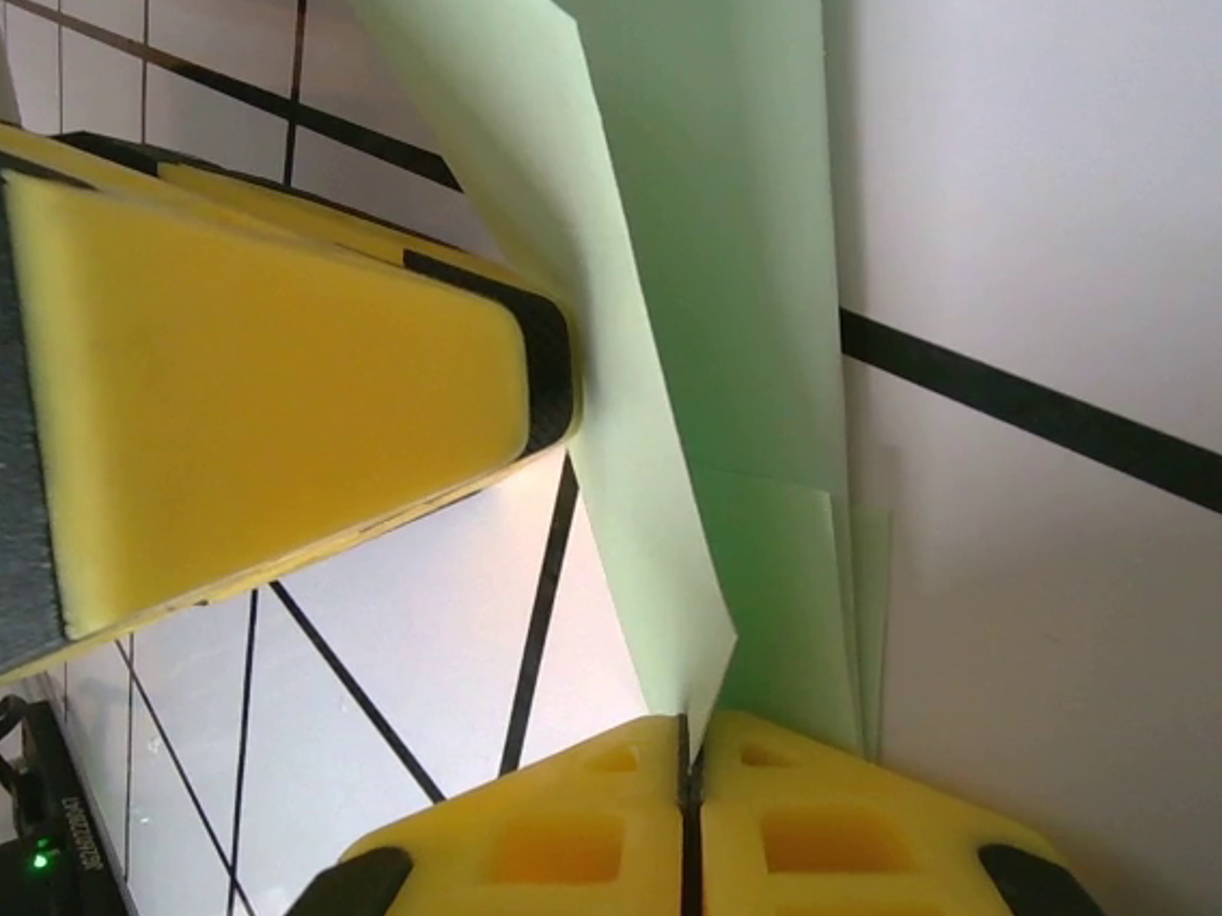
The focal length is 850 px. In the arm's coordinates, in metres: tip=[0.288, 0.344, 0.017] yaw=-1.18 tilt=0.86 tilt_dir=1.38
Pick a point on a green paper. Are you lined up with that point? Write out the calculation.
Green paper: at (485, 57)
Spot straight below the gripper: (728, 743)
Error right in the picture ≈ -0.015 m
Error up in the picture ≈ 0.077 m
Picture right, in the arm's axes = (cos(yaw), sin(yaw)) = (cos(-1.18), sin(-1.18)) = (0.381, -0.925)
Picture up, in the arm's axes = (-sin(yaw), cos(yaw)) = (0.925, 0.381)
Move = error right × picture right + error up × picture up = -0.015 × (0.381, -0.925) + 0.077 × (0.925, 0.381) = (0.066, 0.043) m
Target = tip + move = (0.288, 0.344) + (0.066, 0.043) = (0.354, 0.387) m
Length of the move = √(0.066² + 0.043²) = 0.079 m
Lined up (within 0.02 m)? 0.079 ≥ 0.02, so no
